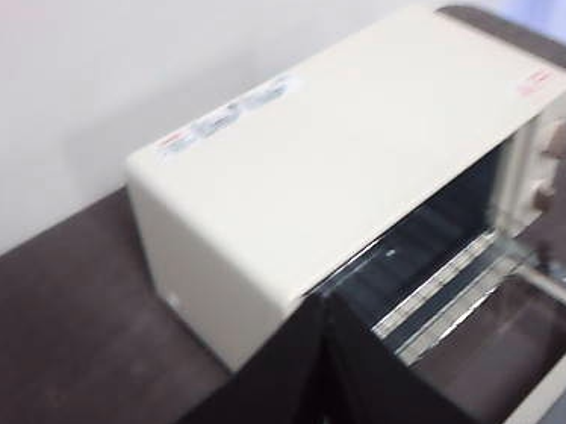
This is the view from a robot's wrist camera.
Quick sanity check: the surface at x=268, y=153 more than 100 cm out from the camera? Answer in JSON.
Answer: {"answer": false}
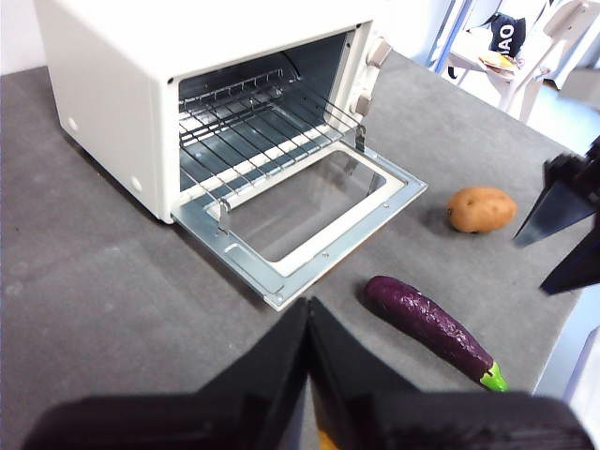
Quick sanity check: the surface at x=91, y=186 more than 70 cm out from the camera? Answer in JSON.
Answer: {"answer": false}
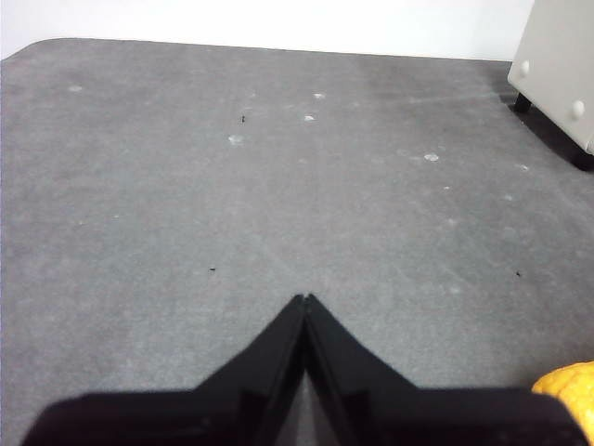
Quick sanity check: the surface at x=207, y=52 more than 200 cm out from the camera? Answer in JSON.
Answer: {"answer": false}
